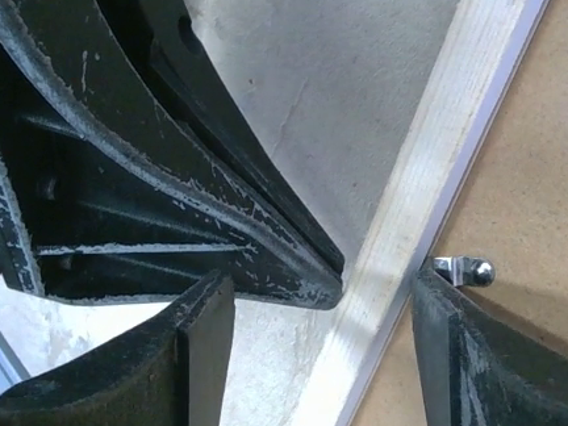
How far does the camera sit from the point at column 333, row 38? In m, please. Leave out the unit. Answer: 0.180
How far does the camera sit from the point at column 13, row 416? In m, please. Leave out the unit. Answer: 0.047
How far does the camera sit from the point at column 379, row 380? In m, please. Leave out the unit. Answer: 0.168
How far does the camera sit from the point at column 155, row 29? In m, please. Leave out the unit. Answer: 0.124
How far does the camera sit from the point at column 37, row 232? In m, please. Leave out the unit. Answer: 0.133
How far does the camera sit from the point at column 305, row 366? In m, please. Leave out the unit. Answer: 0.206
